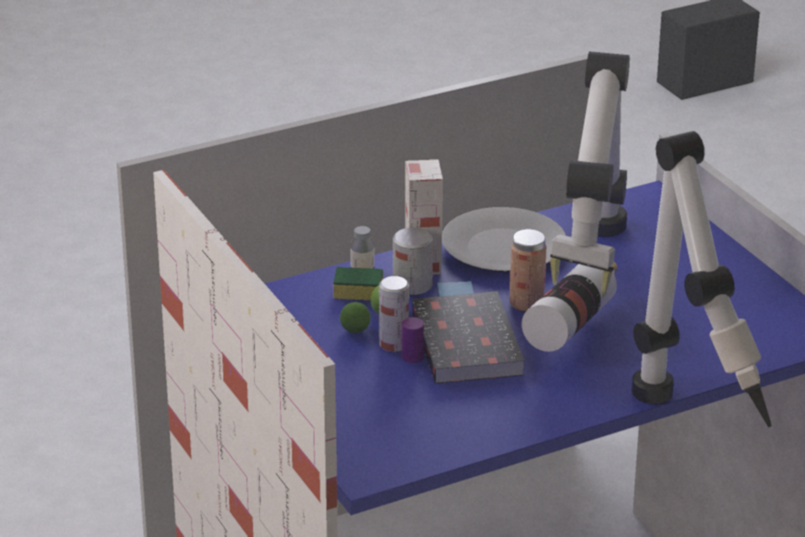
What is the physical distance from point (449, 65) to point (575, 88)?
2261 mm

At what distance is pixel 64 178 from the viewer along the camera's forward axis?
6.348 metres

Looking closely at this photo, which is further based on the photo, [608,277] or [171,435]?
[171,435]

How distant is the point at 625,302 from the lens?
4162mm

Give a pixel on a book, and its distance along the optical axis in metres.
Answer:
(468, 337), 3.999 metres

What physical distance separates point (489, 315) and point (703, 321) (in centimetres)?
40.1

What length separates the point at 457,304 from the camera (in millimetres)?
4094

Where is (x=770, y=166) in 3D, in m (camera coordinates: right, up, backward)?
(1.062, 0.294, -6.418)

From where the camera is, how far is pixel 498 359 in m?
3.939

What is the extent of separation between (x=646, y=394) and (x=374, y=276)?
0.601m

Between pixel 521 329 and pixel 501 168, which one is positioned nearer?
pixel 521 329

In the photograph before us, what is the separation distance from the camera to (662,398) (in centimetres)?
386.9

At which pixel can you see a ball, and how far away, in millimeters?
[355, 317], 4033 millimeters

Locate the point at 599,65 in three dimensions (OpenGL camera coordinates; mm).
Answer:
(364, 375, -4094)

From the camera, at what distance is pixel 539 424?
3.825 m

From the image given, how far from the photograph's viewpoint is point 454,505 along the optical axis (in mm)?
5041

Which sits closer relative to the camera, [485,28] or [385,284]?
[385,284]

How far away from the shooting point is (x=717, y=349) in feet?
11.651

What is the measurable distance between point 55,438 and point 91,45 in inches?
84.80
